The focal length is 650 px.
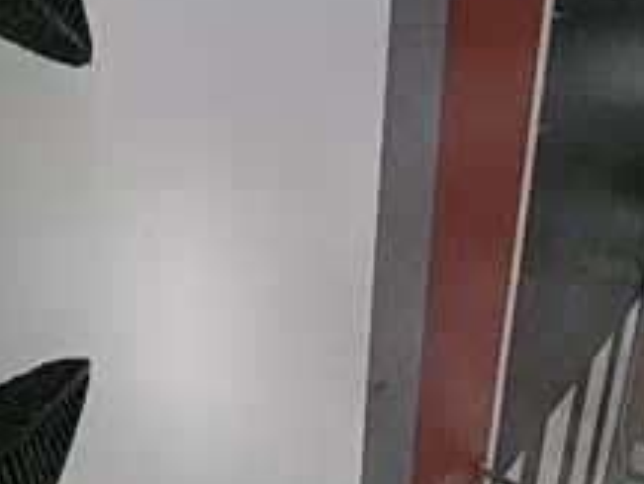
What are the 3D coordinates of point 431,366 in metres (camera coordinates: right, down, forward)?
(0.456, 0.515, 2.682)

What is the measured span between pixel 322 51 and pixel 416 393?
2.370 metres

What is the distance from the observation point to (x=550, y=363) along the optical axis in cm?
405.4

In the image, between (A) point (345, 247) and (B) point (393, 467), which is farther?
(B) point (393, 467)

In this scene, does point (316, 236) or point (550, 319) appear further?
point (550, 319)

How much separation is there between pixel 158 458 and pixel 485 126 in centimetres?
231.5

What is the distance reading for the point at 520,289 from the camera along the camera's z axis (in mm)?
3298

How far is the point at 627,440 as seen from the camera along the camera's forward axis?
6865 mm

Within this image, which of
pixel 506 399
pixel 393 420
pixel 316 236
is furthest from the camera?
pixel 506 399

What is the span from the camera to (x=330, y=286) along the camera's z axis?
484 millimetres

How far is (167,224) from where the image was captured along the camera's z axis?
0.352 meters

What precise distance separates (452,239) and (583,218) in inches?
69.54

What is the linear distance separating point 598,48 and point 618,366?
3448 millimetres

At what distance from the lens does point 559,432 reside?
4.600 metres

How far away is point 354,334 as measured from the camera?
1.723 ft

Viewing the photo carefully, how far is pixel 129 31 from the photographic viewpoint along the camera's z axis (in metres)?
0.303

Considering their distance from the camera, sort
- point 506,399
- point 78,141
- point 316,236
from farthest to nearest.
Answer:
point 506,399
point 316,236
point 78,141

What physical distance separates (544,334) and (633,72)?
1790 millimetres

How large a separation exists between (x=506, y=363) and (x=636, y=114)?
218.3 centimetres

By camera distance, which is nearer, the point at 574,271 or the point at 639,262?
the point at 574,271

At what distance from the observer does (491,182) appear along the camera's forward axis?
8.838 feet

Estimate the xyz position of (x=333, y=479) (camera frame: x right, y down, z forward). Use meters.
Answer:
(0.011, 0.203, 0.559)

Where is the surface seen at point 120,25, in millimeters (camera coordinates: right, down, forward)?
(-94, -102, 298)
